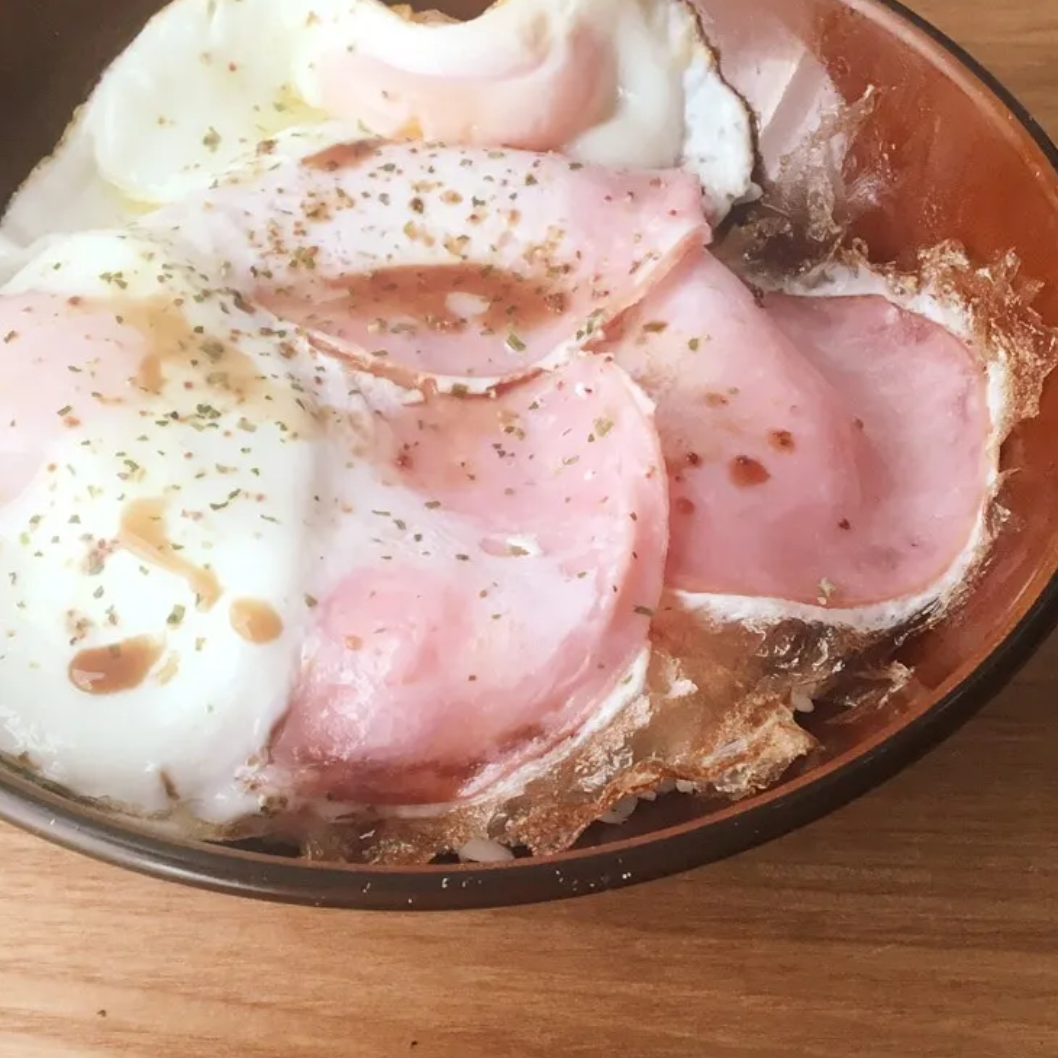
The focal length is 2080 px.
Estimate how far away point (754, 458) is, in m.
0.265
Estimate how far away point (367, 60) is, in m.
0.295
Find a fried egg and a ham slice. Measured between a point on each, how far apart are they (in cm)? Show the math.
Fried egg: pixel (384, 81), depth ≈ 29.4 cm
Ham slice: pixel (445, 254), depth ≈ 28.7 cm
Offset in the image plane ≈ 2.7 cm
Depth offset = 29.4 − 28.7 = 0.7 cm
Distance = √(offset in the image plane² + depth offset²) = √(2.7² + 0.7²) = 2.8 cm
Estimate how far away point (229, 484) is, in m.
0.253
